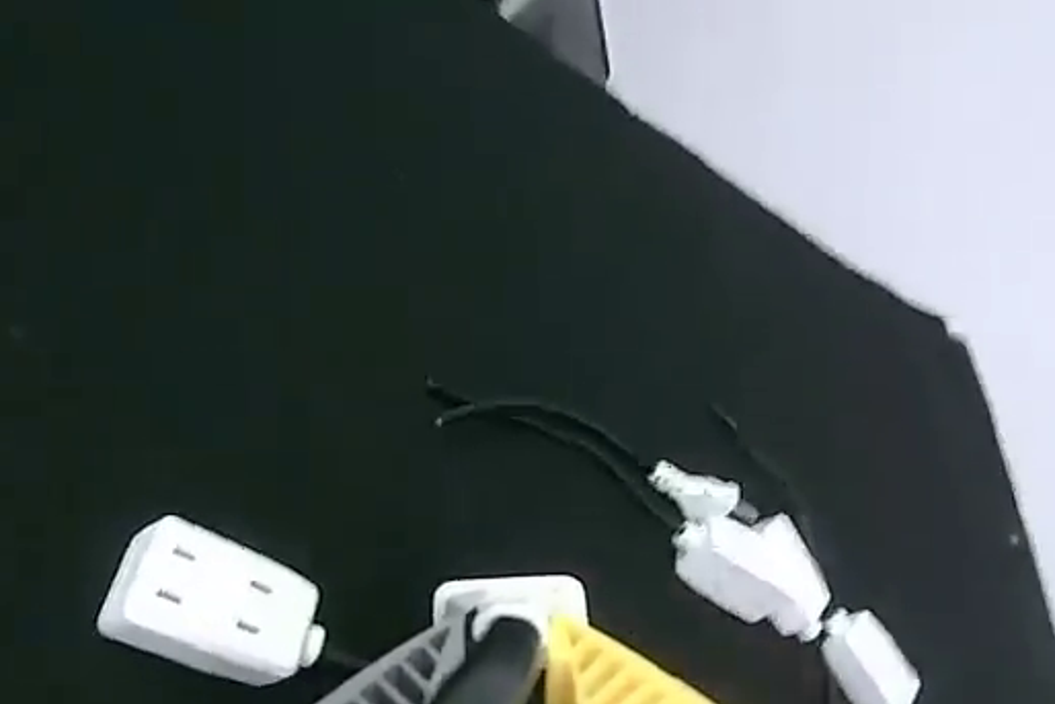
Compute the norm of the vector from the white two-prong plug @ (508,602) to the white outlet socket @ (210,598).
14.3 cm
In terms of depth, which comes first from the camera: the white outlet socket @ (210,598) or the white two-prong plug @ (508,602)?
the white two-prong plug
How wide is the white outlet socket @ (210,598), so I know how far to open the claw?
3.4 cm
